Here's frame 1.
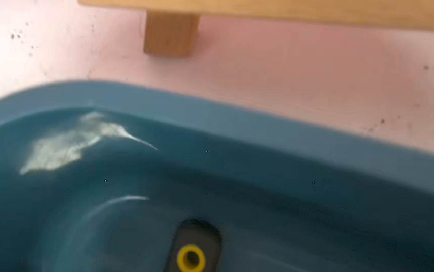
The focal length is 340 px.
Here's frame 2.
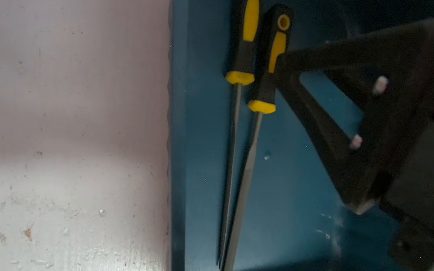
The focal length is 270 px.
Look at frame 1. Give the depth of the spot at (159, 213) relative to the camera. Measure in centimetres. Close to 12.0 centimeters.
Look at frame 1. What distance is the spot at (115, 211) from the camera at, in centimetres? Maybe 11.9 centimeters.
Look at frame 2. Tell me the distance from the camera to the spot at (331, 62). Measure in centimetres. I'd say 12.7 centimeters.
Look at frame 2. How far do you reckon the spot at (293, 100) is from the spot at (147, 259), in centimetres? They're about 12.3 centimeters apart.
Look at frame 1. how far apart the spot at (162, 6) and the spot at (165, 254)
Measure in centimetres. Around 7.6 centimeters.
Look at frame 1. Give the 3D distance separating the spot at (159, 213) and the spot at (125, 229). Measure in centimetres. Approximately 1.3 centimeters.
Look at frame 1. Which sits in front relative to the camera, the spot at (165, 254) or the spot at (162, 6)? The spot at (162, 6).
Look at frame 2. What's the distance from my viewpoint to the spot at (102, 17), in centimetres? I'd say 14.8 centimeters.
